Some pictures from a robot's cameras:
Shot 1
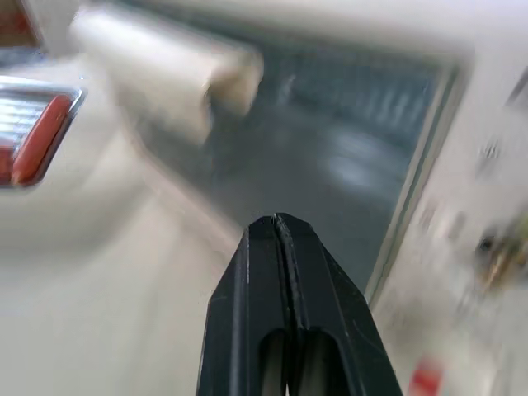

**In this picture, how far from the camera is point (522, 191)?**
That's 90 mm.

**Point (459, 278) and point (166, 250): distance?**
My estimate is 230 mm.

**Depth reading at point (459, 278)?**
Looks like 115 mm.

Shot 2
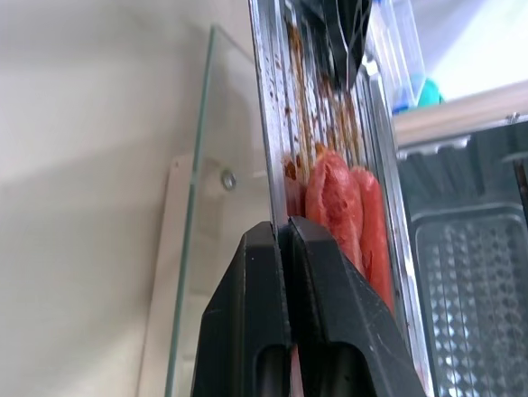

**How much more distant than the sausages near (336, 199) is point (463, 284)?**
It's 236 mm farther away.

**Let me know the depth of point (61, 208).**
Looks like 149 mm.

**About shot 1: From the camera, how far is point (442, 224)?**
Estimated at 114 mm.

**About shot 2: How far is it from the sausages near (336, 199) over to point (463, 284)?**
Just about 305 mm.

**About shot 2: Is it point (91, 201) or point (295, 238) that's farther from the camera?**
Point (91, 201) is the farther one.

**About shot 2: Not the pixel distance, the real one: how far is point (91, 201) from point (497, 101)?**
The distance is about 271 mm.

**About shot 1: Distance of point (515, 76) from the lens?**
Close to 83 mm.

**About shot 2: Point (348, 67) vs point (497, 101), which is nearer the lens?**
Going with point (348, 67).

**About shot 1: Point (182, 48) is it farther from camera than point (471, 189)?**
yes

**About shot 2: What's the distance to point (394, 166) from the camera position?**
Roughly 230 mm.

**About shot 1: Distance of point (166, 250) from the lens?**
About 286 mm from the camera.

